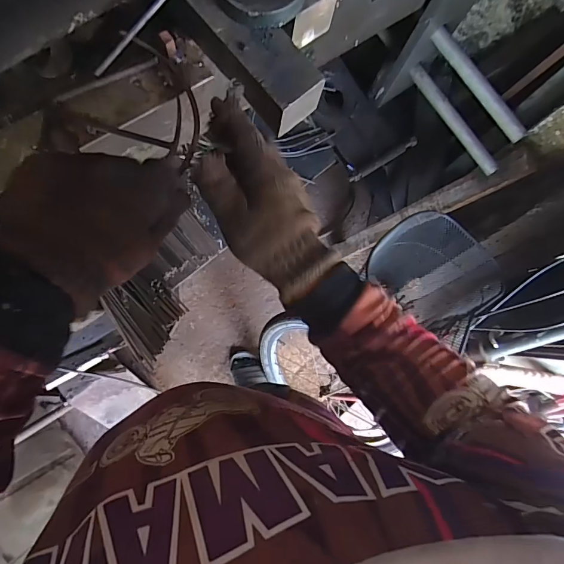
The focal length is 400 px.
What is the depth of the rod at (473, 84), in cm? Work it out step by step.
Edge pixels: (435, 30), (521, 139)
Actual size ≈ 23.6 cm
Size in the image = sqrt((521 - 435)^2 + (139 - 30)^2) = 139 px
Distance = focal length * actual size / size in the image = 400 * 23.6 / 139 = 67.9 cm
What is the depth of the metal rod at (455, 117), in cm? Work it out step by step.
Edge pixels: (413, 68), (494, 173)
Actual size ≈ 25.4 cm
Size in the image = sqrt((494 - 413)^2 + (173 - 68)^2) = 133 px
Distance = focal length * actual size / size in the image = 400 * 25.4 / 133 = 76.4 cm
